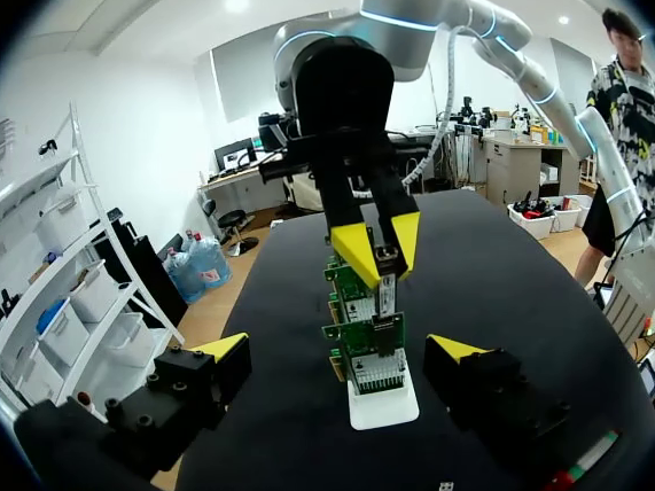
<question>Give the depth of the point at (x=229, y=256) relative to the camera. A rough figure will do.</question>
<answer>about 238 cm</answer>
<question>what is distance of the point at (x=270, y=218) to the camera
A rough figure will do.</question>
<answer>about 301 cm</answer>
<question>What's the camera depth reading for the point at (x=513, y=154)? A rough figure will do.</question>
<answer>about 137 cm</answer>
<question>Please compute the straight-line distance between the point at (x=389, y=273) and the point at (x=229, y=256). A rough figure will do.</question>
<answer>about 247 cm</answer>
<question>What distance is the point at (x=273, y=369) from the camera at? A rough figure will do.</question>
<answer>about 32 cm</answer>
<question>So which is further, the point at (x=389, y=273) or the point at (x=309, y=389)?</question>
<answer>the point at (x=309, y=389)</answer>
